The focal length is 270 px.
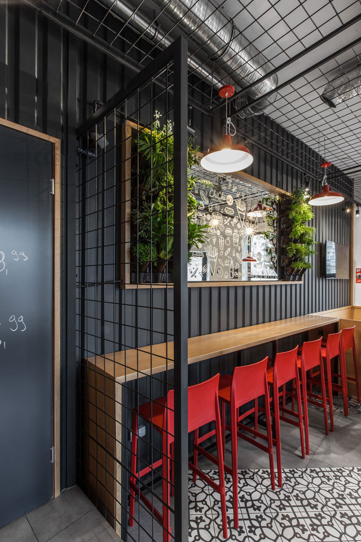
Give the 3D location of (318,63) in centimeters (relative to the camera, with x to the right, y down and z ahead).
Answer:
(103, -154, 205)

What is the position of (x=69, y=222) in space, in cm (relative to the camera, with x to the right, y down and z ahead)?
(-70, -30, 174)

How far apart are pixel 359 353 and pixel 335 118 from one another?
3.05m

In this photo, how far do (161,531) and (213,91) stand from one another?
3.61m

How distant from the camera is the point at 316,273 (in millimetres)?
4548

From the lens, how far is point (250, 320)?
313cm

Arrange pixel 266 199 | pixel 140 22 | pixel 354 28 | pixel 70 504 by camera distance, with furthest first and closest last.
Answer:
pixel 266 199 → pixel 354 28 → pixel 140 22 → pixel 70 504

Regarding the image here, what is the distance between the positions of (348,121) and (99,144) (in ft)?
11.0

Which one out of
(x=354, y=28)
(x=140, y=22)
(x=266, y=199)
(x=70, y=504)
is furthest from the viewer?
(x=266, y=199)

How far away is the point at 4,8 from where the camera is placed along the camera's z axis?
1.51m

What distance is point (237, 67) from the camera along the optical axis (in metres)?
2.31

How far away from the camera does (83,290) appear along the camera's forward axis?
1.85 meters

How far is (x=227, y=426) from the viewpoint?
2140 mm

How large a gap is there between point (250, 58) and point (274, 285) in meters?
2.40

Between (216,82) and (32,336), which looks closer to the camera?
(32,336)

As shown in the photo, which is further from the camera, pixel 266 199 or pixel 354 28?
pixel 266 199

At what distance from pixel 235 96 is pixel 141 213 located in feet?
4.86

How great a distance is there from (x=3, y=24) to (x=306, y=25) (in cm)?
222

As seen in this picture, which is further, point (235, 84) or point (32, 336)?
point (235, 84)

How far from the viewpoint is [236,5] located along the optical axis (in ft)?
6.74

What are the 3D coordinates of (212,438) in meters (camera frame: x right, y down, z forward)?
(0.31, 1.63, 2.64)

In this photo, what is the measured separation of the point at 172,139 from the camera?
6.43 feet

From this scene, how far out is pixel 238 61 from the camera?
7.45 ft
